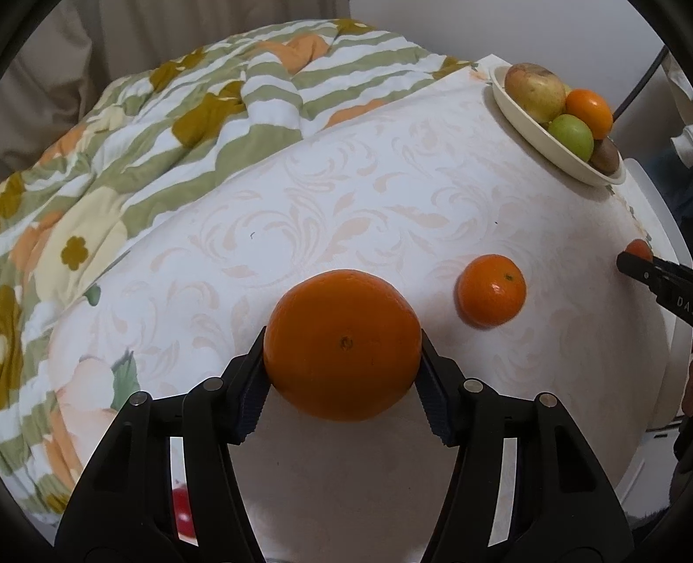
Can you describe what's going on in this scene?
A black gripper is holding an orange fruit above a pale table with a swirling leaf pattern. Another orange fruit sits on the table, and a dish of mixed fruit is near the far edge. A patterned quilt lies beyond the table, and part of another black gripper shows at the right.
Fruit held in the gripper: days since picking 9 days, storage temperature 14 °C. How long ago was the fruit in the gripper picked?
9 days ago
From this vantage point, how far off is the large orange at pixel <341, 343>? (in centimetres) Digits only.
8.0
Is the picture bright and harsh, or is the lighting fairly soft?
Fairly soft and a little dim
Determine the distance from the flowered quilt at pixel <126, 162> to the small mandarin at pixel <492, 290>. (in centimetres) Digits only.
64.5
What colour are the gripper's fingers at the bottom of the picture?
The gripper's fingers are black.
